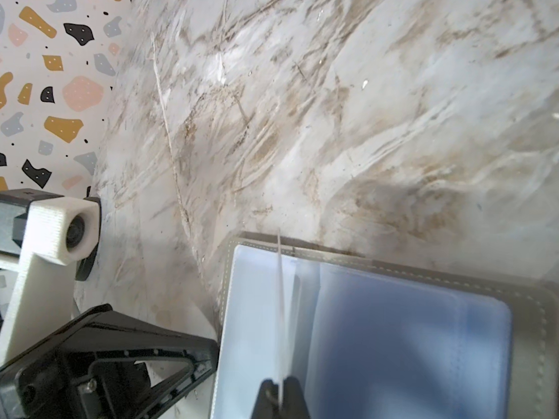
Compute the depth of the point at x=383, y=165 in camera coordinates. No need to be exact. 142 millimetres.
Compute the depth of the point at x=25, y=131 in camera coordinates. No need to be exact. 547 millimetres.
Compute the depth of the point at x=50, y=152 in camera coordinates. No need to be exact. 571 millimetres.
